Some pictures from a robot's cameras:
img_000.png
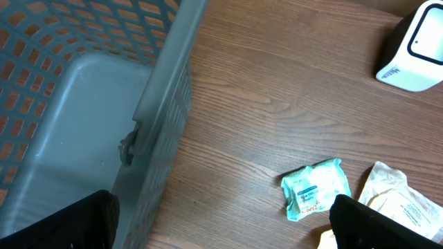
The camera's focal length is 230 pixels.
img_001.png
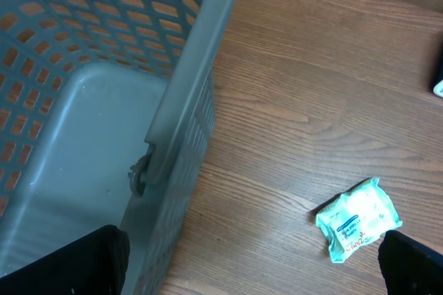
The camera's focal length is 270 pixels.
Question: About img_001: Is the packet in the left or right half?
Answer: right

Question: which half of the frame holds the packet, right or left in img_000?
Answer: right

